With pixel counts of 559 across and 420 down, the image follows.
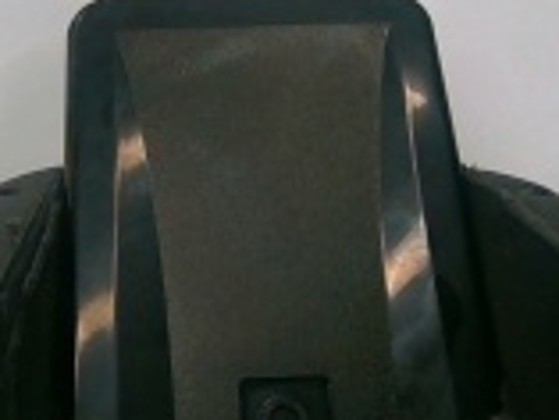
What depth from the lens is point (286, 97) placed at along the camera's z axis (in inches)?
3.58

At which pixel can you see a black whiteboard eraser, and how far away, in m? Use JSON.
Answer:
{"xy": [265, 307], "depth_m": 0.081}

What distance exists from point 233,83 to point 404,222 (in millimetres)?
25

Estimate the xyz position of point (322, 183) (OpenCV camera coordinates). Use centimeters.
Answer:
(0.4, -0.3, 8.7)

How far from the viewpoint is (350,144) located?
90 mm

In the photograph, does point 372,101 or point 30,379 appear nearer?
point 30,379

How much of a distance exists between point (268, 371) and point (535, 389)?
27 millimetres

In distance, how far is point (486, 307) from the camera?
8.7cm

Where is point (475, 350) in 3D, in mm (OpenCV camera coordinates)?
(20, 15, 84)

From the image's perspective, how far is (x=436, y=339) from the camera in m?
0.08

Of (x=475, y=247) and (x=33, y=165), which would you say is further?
(x=33, y=165)

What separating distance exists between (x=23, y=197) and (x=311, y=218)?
0.108ft

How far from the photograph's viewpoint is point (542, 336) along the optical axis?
8.0cm

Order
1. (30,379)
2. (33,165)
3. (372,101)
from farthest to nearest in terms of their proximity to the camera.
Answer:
(33,165) → (372,101) → (30,379)

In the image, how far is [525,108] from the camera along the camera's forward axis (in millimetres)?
145

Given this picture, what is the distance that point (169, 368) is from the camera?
3.05 inches

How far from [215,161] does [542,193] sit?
1.45 inches

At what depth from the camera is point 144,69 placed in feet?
0.30
